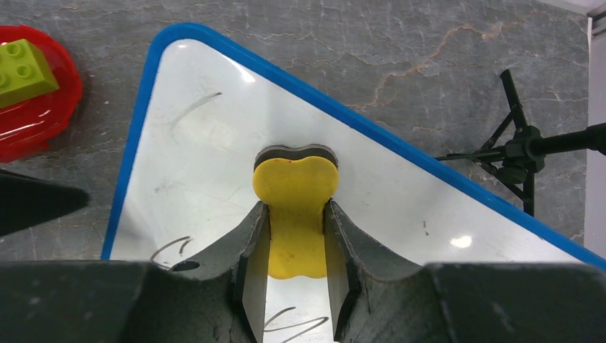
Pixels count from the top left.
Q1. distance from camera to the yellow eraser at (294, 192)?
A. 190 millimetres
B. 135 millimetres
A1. B.

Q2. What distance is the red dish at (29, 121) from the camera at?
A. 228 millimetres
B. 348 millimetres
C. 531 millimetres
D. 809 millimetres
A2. A.

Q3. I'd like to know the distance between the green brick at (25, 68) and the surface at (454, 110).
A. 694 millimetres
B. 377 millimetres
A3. B.

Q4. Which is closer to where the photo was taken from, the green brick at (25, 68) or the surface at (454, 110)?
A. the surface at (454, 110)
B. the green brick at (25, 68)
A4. B.

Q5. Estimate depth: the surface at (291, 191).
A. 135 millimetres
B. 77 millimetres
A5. A.

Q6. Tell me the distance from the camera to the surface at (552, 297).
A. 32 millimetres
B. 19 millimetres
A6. A.

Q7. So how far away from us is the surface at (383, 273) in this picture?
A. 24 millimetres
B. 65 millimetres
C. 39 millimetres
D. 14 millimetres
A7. B.

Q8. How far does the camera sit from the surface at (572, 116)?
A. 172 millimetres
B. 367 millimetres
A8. B.

